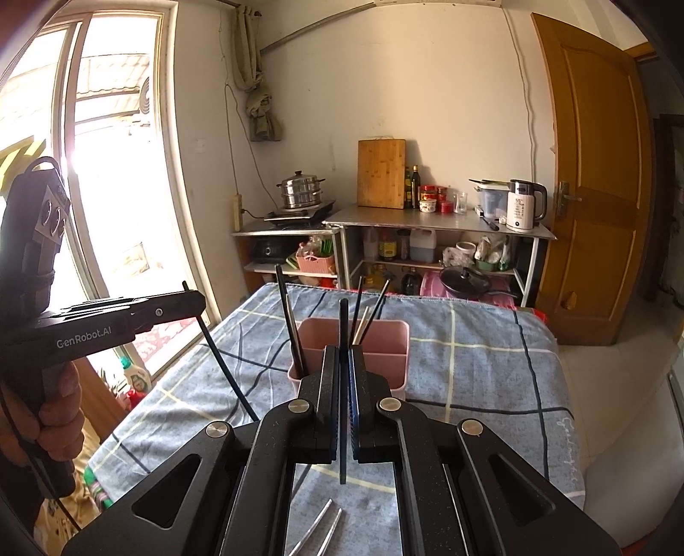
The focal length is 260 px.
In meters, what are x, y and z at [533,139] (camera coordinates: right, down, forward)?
(1.165, -0.889, 1.071)

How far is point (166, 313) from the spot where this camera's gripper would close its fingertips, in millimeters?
115

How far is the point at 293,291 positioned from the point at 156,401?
46.7cm

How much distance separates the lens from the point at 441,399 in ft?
1.209

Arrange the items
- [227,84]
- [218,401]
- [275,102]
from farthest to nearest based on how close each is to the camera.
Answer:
[275,102], [227,84], [218,401]

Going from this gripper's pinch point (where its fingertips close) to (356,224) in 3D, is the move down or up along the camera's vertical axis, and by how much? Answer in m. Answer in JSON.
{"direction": "up", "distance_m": 0.357}

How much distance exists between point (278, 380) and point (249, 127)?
1.754m

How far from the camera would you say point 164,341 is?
1657 millimetres

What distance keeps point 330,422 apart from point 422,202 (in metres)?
1.516

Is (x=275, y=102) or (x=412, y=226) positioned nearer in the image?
(x=412, y=226)

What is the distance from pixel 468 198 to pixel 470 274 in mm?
499

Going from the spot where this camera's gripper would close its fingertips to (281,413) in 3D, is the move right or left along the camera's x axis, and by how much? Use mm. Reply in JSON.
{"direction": "left", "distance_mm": 20}

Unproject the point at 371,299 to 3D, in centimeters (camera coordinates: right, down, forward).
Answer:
(7.8, 3.1, 65.9)

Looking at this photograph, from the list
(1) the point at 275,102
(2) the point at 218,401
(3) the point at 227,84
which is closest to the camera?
(2) the point at 218,401

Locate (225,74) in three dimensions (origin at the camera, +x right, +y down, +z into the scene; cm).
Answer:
(-74.5, -138.4, 116.3)

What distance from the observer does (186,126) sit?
3.567 feet

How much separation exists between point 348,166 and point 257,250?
0.840 meters

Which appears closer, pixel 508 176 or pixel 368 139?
pixel 508 176

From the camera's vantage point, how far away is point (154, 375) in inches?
45.86

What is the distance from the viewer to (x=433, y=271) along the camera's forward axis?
1.544 meters

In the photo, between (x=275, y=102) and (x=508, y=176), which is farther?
(x=275, y=102)

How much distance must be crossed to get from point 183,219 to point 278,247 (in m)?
0.646

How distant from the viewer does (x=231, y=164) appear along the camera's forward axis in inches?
57.12

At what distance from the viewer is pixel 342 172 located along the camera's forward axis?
164.9cm

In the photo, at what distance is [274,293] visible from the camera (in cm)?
74.2

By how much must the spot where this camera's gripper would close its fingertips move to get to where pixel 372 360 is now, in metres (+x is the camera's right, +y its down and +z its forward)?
(0.040, 0.056, 0.195)

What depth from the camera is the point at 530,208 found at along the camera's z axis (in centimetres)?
93.4
